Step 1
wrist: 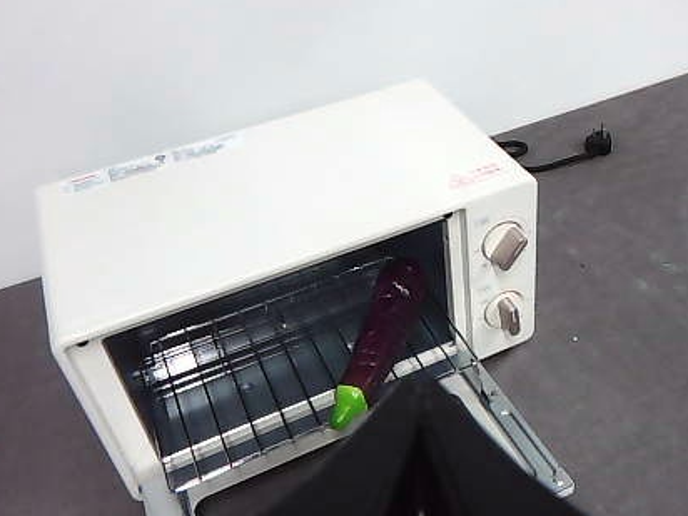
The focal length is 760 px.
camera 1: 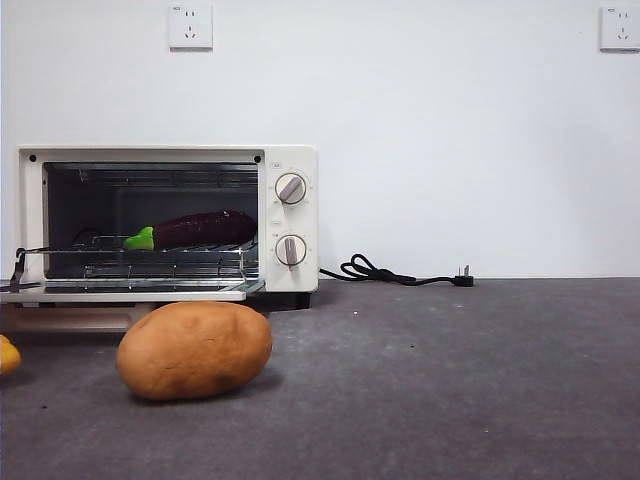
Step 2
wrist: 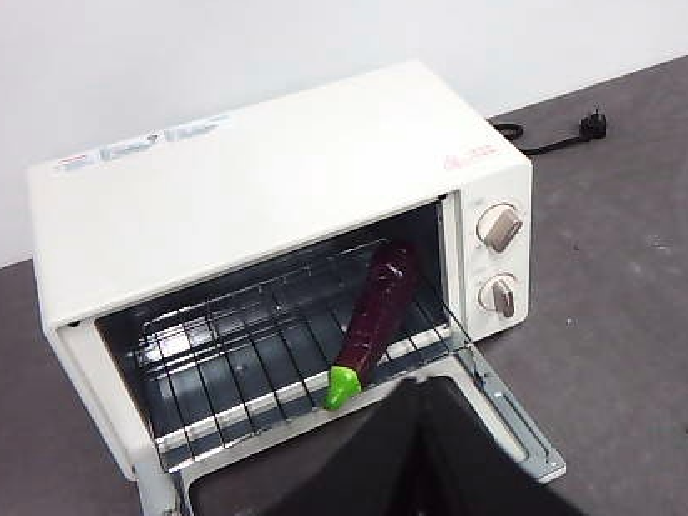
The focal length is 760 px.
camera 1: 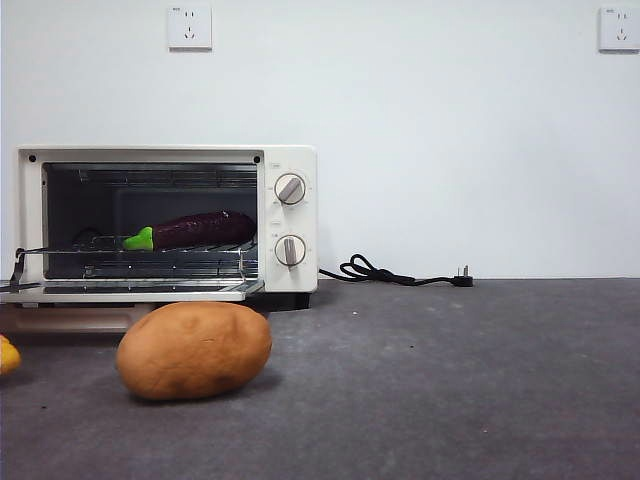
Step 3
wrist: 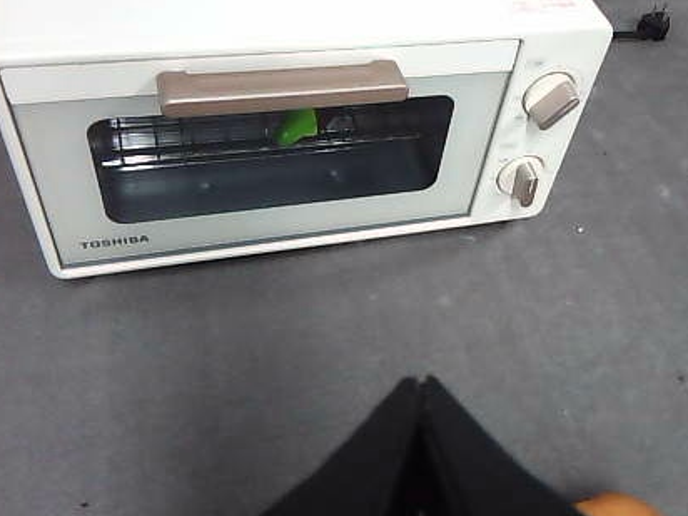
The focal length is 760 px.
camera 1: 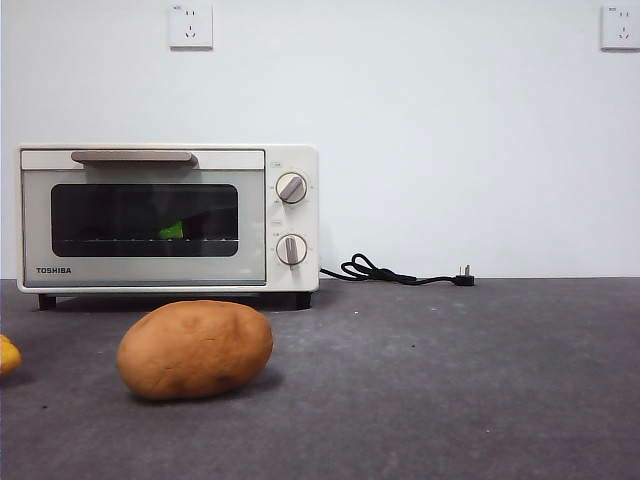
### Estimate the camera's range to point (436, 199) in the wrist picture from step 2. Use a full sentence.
The estimated depth of point (436, 199) in the wrist picture from step 2 from the camera is 55.8 centimeters.

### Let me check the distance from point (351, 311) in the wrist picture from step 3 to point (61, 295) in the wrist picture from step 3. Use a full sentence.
The 3D distance between point (351, 311) in the wrist picture from step 3 and point (61, 295) in the wrist picture from step 3 comes to 20.2 centimeters.

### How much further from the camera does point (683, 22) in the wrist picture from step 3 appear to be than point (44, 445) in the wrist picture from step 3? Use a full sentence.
The depth gap between point (44, 445) in the wrist picture from step 3 and the farther point (683, 22) in the wrist picture from step 3 is 36.6 centimeters.

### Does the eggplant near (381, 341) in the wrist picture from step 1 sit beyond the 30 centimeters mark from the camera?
Yes.

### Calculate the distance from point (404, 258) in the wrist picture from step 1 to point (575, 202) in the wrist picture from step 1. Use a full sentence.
Going straight from point (404, 258) in the wrist picture from step 1 to point (575, 202) in the wrist picture from step 1 covers 31.8 centimeters.

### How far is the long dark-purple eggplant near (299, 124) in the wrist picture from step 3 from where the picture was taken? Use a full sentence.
From the look of it, the long dark-purple eggplant near (299, 124) in the wrist picture from step 3 is 49.2 centimeters from the camera.

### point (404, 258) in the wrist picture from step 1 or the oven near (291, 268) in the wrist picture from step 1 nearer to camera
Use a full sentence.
Point (404, 258) in the wrist picture from step 1 and the oven near (291, 268) in the wrist picture from step 1 differ in depth, and the closer of them is the oven near (291, 268) in the wrist picture from step 1.

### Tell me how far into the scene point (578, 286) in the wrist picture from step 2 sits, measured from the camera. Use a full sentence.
The image puts point (578, 286) in the wrist picture from step 2 at a depth of 74.2 centimeters.

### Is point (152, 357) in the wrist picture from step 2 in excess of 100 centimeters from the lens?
No.

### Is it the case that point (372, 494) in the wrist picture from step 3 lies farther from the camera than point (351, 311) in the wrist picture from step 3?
No.

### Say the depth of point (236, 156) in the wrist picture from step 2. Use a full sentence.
Seen from the camera, point (236, 156) in the wrist picture from step 2 lies at a depth of 61.8 centimeters.

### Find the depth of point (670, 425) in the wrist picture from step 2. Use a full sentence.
The distance from the camera to point (670, 425) in the wrist picture from step 2 comes out to 60.7 centimeters.

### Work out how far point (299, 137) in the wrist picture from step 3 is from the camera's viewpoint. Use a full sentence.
Point (299, 137) in the wrist picture from step 3 appears at a camera distance of 50.1 centimeters.

